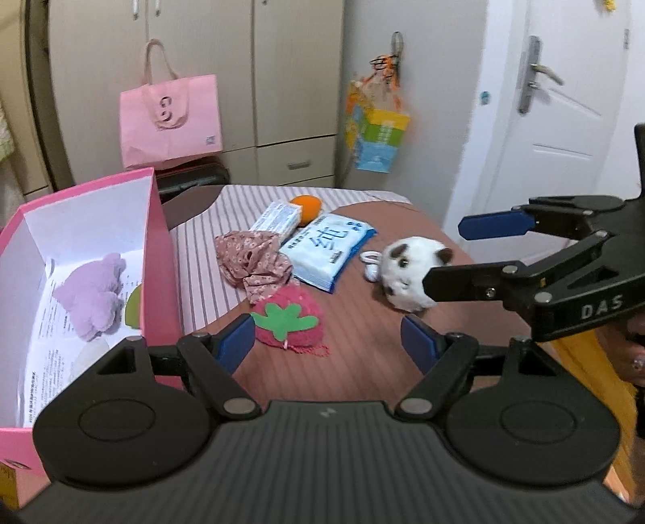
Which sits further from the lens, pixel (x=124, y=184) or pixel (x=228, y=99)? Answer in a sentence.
My answer is pixel (x=228, y=99).
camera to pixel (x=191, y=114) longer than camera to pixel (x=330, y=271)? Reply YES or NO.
YES
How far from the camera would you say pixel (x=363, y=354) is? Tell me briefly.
About 25.6 cm.
